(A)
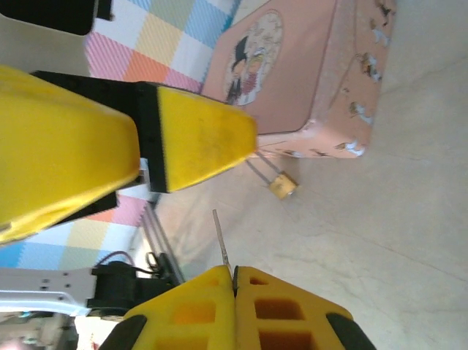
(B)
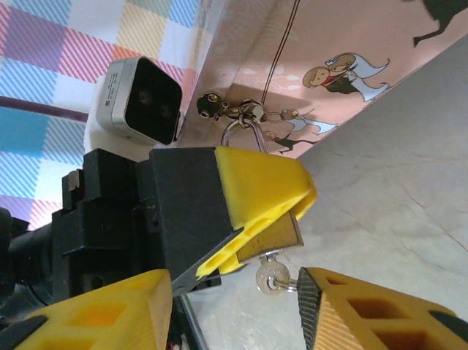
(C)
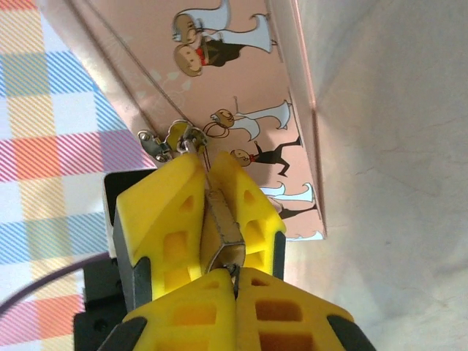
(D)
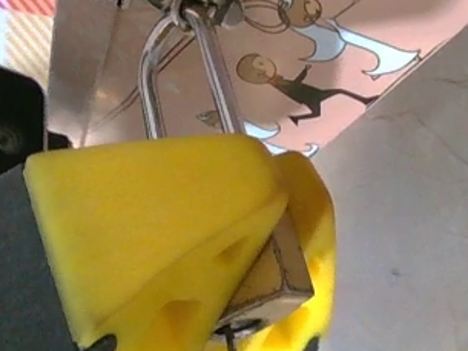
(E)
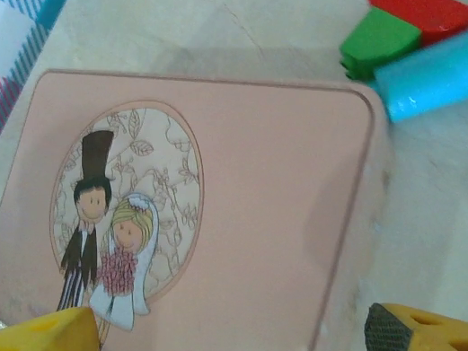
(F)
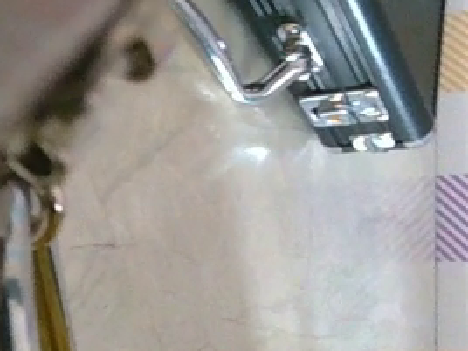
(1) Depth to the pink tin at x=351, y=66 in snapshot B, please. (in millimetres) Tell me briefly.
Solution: I'd say 128 millimetres.
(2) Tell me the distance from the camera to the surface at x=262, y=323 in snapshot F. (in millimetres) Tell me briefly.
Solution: Roughly 357 millimetres.
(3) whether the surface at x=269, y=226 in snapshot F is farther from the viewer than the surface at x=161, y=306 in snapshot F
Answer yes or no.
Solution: Yes.
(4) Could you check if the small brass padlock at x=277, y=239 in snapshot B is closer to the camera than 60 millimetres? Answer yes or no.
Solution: No.
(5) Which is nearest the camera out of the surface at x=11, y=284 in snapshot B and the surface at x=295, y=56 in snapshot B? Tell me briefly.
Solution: Pretty sure it's the surface at x=295, y=56 in snapshot B.
